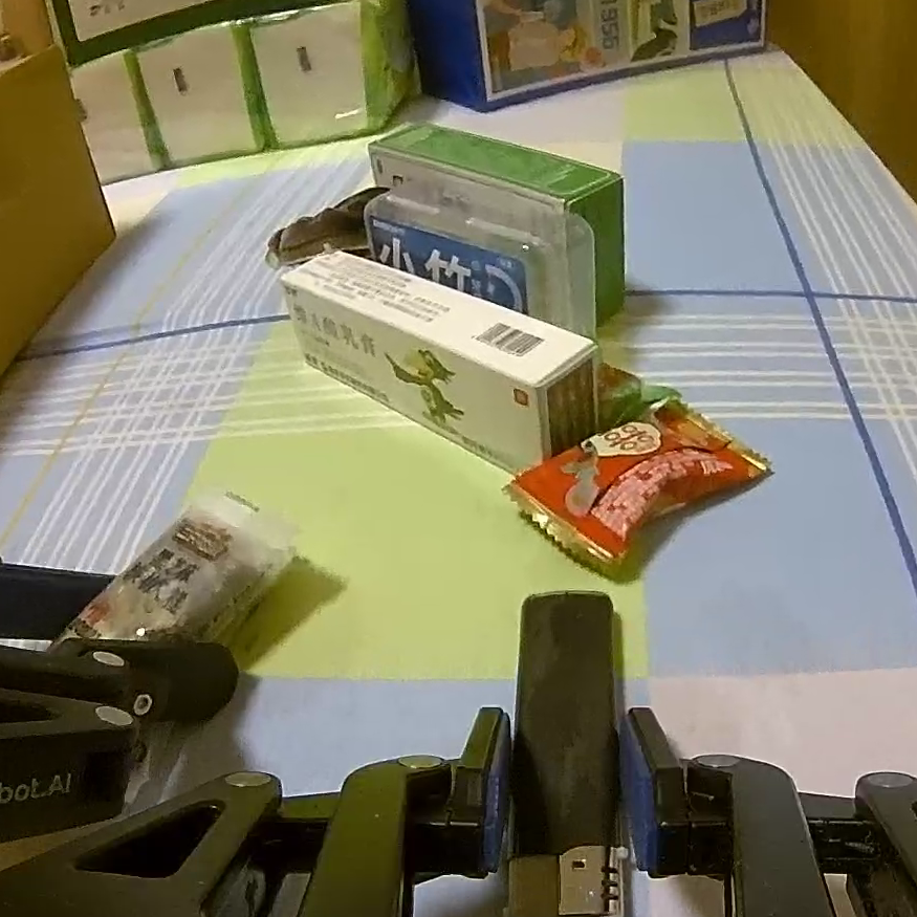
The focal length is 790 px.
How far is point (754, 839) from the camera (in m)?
0.077
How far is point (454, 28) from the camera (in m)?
0.433
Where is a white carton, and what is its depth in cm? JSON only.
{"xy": [499, 380], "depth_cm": 21.3}
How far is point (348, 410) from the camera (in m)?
0.266
